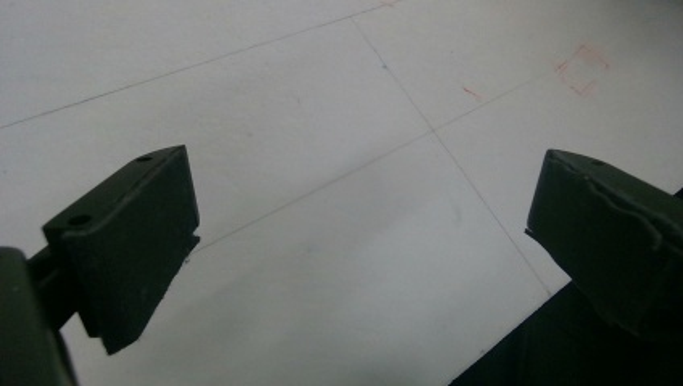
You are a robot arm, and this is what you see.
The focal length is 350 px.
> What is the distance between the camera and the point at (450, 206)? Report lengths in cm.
Roughly 18.7cm from the viewpoint.
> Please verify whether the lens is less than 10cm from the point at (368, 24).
Nope
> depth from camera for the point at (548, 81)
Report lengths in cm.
About 23.5cm from the camera.
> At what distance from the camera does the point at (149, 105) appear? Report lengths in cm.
Approximately 17.5cm.
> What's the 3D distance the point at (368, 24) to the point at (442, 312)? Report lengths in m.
It's about 0.176m.
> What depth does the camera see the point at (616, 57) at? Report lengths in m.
The depth is 0.257m.
